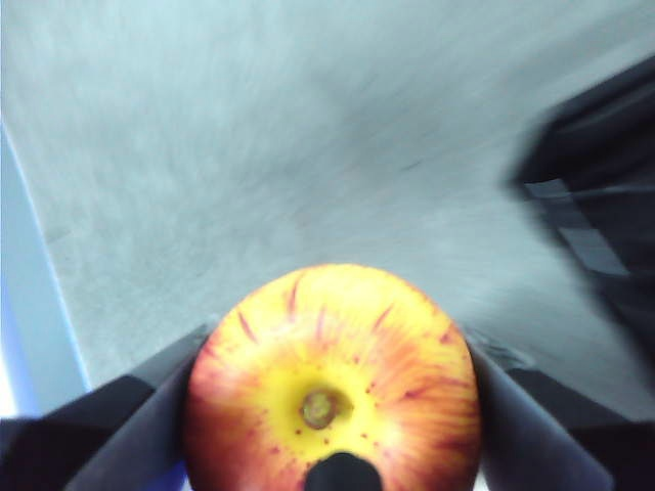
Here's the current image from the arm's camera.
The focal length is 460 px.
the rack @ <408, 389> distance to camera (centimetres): No rack visible.
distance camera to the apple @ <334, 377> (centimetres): 9.1
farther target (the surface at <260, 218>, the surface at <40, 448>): surface at <260, 218>
